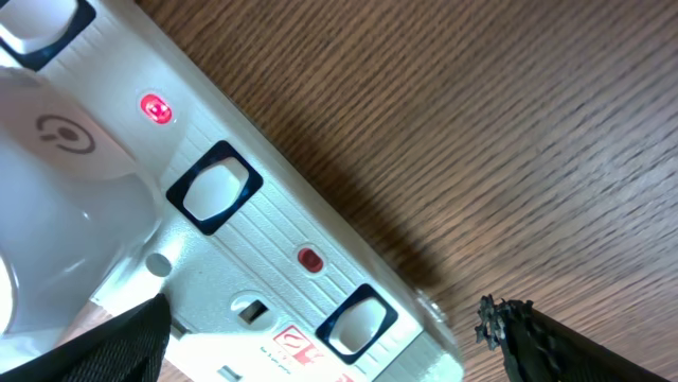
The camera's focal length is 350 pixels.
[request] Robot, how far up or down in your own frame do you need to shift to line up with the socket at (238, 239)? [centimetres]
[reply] 2.2 up
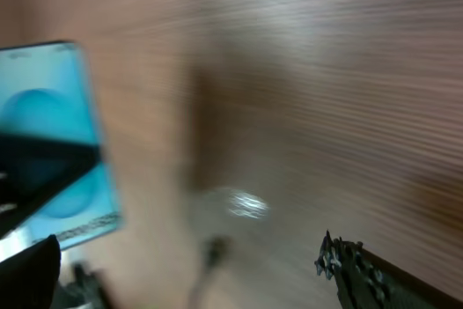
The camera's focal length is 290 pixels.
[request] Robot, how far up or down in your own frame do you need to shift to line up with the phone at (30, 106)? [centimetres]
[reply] 2.2 up
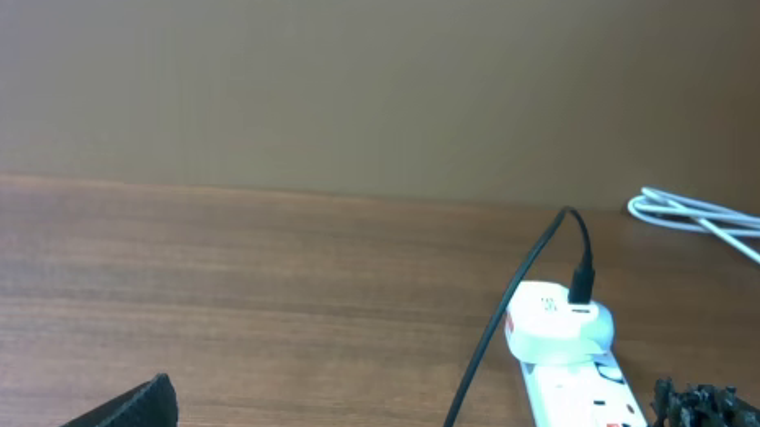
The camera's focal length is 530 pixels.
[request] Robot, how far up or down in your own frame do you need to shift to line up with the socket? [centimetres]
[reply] 16.8 down
